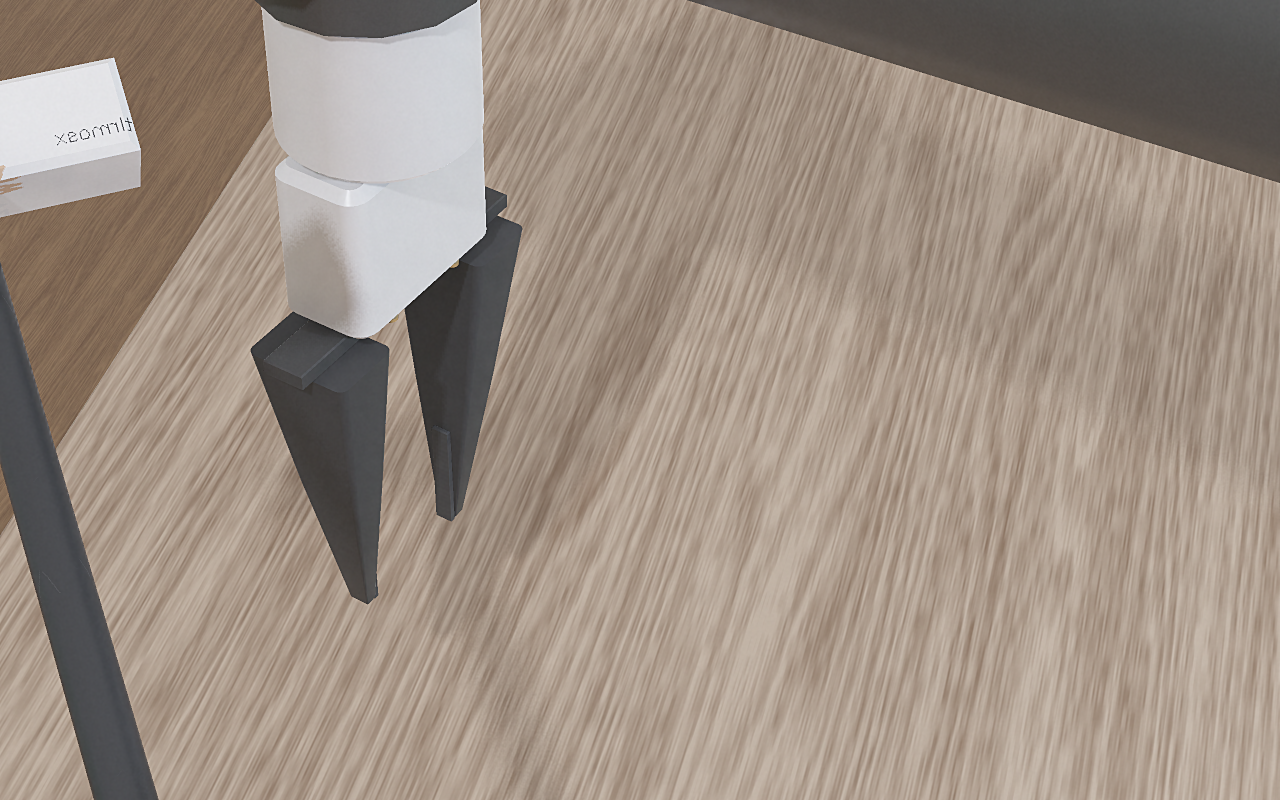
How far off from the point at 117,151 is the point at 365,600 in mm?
343

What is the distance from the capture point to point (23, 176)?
63.5 centimetres

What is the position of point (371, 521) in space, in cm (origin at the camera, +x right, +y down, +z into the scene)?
(-9.2, 4.1, 92.5)

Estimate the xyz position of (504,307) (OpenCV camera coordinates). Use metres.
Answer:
(-0.047, -0.032, 0.938)

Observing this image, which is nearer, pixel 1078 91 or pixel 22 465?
pixel 1078 91

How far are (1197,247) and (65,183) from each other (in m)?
0.757

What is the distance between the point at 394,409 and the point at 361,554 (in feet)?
0.915

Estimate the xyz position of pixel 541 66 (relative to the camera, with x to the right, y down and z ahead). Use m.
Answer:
(-0.052, -0.177, 1.436)

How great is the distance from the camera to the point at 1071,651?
42.16 inches

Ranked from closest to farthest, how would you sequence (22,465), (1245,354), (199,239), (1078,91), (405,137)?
(1078,91) < (22,465) < (405,137) < (1245,354) < (199,239)

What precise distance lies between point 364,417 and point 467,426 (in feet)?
0.283

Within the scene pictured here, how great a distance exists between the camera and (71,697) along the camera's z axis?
542 mm

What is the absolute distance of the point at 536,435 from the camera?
1.189m

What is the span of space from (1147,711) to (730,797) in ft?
0.547

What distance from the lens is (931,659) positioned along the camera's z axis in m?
1.069

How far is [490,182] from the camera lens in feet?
4.426

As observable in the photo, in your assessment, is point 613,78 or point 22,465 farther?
point 613,78

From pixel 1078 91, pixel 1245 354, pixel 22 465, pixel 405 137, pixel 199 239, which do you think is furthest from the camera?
pixel 199 239

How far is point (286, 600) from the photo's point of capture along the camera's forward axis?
1108 millimetres

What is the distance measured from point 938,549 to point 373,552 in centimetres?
28.2

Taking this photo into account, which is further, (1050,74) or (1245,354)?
(1245,354)

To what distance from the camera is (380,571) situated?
112.0cm

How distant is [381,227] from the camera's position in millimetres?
843
